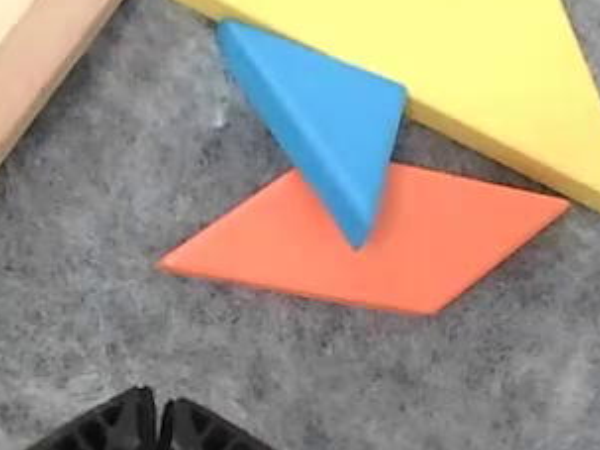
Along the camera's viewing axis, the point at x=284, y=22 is 156 millimeters out.
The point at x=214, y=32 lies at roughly 161 millimeters from the camera.
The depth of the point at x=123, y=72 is 156 millimeters.
